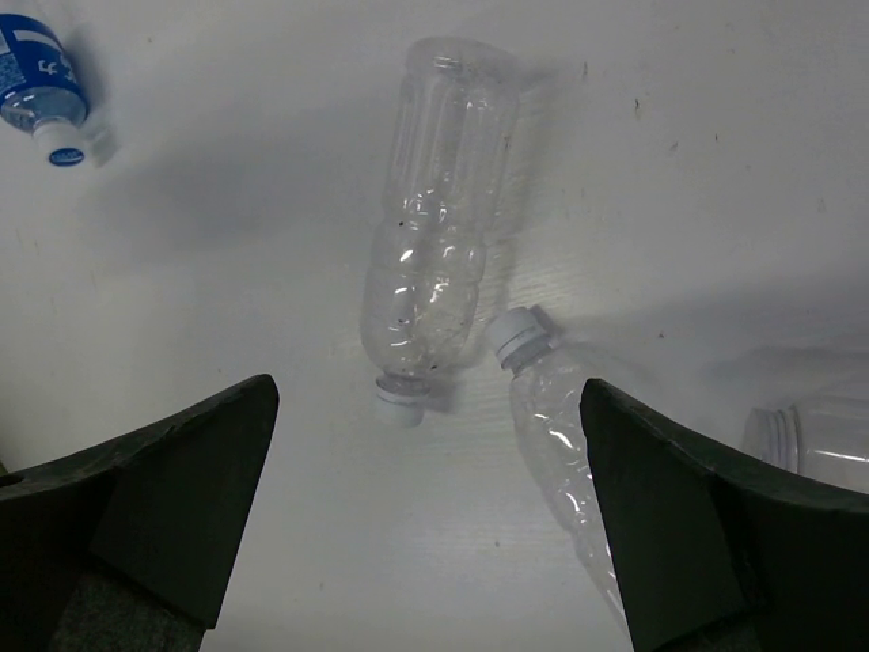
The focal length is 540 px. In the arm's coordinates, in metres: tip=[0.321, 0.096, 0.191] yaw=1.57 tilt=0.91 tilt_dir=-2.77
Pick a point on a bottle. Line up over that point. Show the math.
Bottle: at (459, 87)
Where the gripper would land: (566, 345)
Offset right in the picture ≈ -0.061 m
Offset up in the picture ≈ 0.150 m
Picture right, in the arm's axes = (cos(yaw), sin(yaw)) = (cos(1.57), sin(1.57)) = (0.001, 1.000)
Picture up, in the arm's axes = (-sin(yaw), cos(yaw)) = (-1.000, 0.001)
Move = offset right × picture right + offset up × picture up = -0.061 × (0.001, 1.000) + 0.150 × (-1.000, 0.001) = (-0.150, -0.061) m
Target = tip + move = (0.321, 0.096) + (-0.150, -0.061) = (0.171, 0.035) m
Length of the move = √((-0.150)² + (-0.061)²) = 0.162 m
Lined up already (within 0.02 m)? 0.162 ≥ 0.02, so no
